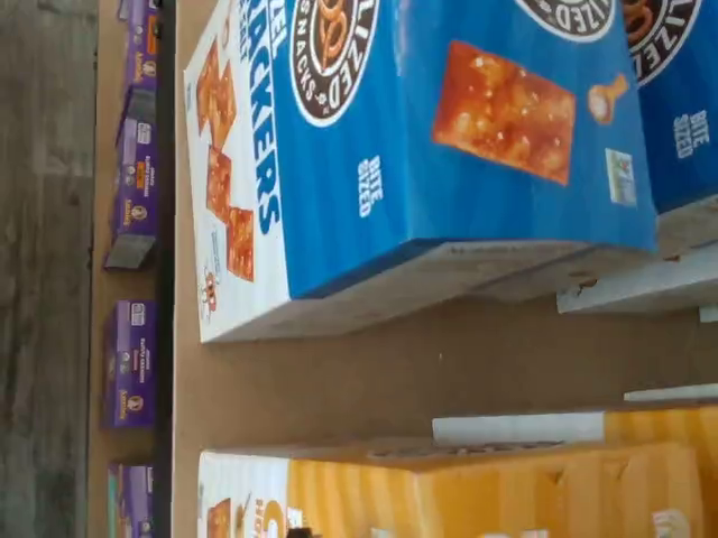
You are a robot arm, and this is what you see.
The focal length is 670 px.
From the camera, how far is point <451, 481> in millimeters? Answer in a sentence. Along the camera's viewing axis, point <451, 481> is 126 mm out.
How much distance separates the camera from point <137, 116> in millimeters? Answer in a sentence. Point <137, 116> is at a depth of 882 mm.
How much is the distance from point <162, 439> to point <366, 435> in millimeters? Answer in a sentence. The straight-line distance between point <162, 439> and point <366, 435> is 104 mm.
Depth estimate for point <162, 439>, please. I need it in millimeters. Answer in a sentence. In camera coordinates, point <162, 439> has a depth of 344 mm.
